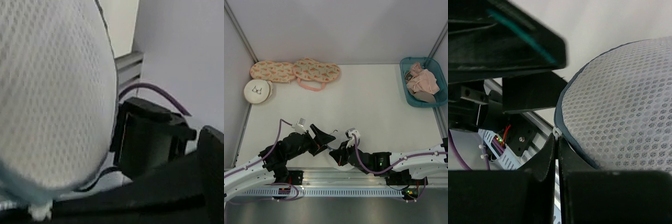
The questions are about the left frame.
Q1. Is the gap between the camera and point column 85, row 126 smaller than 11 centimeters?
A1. No

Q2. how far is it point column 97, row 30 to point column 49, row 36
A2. Roughly 4.4 centimeters

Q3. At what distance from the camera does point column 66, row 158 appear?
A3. Roughly 17.9 centimeters

